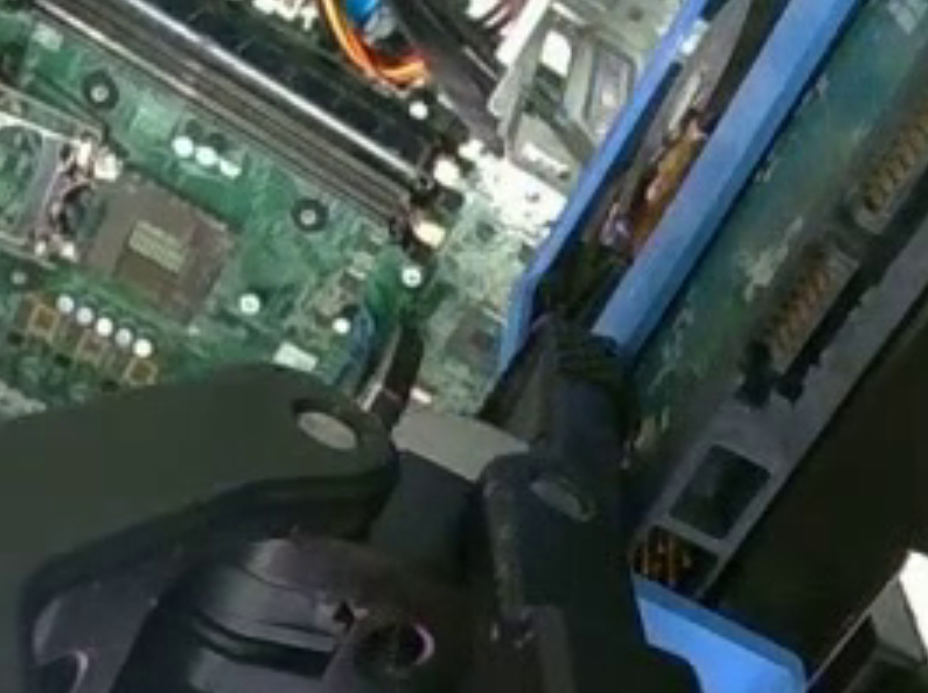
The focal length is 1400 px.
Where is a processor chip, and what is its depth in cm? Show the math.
Position in the image: (159, 246)
Edges: (100, 221), (216, 279)
Size in the image = √((216 − 100)² + (279 − 221)²) = 130 px
True size ≈ 4.2 cm
Depth = focal length × true size ÷ size in the image = 1400 × 4.2 ÷ 130 = 45.2 cm
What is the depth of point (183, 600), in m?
0.105
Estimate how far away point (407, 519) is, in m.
0.116
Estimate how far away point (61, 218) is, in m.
0.460
